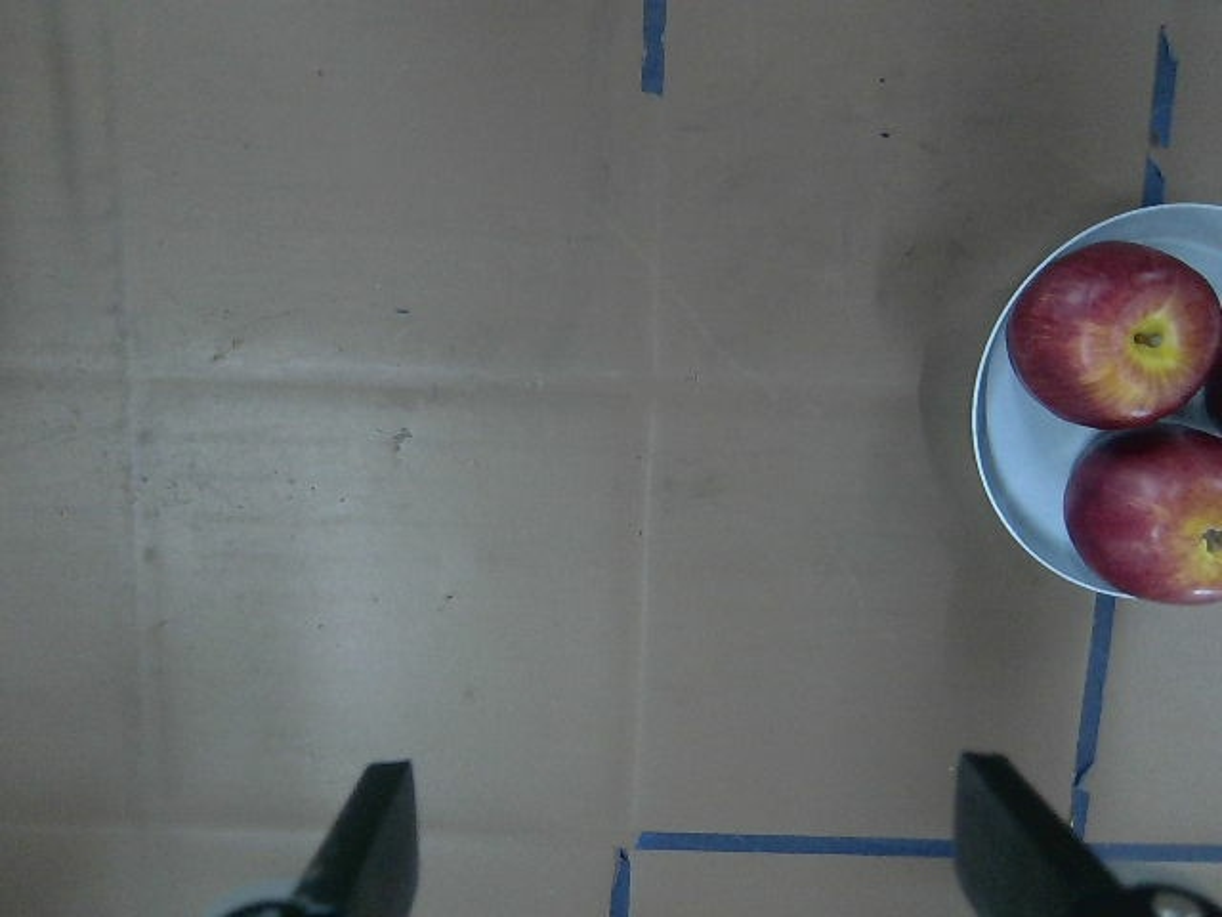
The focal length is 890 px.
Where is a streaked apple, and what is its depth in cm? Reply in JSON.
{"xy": [1114, 333], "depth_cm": 35.4}
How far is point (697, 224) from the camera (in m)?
0.415
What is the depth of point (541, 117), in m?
0.407
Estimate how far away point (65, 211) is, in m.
0.413
